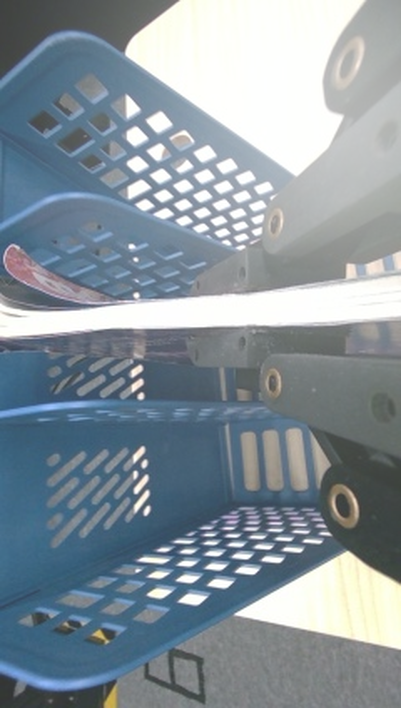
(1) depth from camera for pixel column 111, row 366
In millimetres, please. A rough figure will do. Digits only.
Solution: 257
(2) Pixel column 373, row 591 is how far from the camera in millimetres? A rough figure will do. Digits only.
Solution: 303
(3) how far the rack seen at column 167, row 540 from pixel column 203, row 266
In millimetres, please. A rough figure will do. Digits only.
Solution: 186
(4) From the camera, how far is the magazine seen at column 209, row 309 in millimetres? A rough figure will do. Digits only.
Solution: 83
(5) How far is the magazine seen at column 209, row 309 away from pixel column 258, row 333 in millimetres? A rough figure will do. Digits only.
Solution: 12
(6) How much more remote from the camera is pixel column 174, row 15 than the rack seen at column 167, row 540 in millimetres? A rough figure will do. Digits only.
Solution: 279
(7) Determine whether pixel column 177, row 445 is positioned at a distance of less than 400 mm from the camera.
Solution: Yes.
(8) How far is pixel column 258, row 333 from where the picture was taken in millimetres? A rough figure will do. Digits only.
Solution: 81
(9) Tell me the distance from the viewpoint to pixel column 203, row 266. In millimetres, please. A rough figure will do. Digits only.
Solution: 211
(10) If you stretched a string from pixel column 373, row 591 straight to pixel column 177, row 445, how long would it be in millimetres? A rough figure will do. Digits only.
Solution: 206
